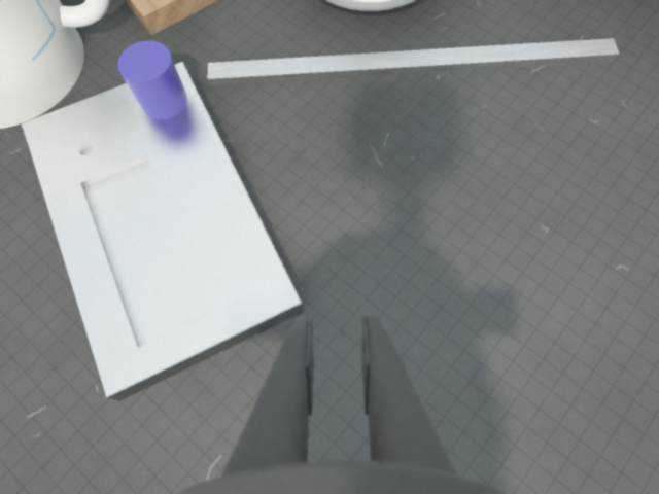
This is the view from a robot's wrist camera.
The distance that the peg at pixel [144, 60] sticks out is 27 millimetres.
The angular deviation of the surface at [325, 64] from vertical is 90°.
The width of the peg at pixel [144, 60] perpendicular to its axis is 24 millimetres.
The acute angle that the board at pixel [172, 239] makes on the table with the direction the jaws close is 64°.
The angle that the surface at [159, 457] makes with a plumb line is 90°.
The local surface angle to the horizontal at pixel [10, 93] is 89°.
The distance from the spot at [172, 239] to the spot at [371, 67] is 140 millimetres.
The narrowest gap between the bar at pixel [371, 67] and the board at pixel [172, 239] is 8 millimetres.
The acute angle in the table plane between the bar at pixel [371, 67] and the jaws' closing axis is 3°.
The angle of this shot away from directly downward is 23°.
